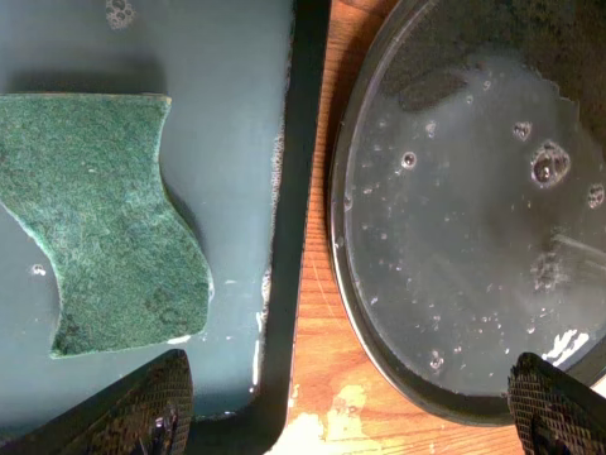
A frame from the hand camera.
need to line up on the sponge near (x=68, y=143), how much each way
Left: 0.130 metres, then up: 0.025 metres.

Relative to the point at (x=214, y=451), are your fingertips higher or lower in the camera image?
Higher.

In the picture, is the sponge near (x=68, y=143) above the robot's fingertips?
Yes.

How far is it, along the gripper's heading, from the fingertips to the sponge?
Approximately 0.114 metres.

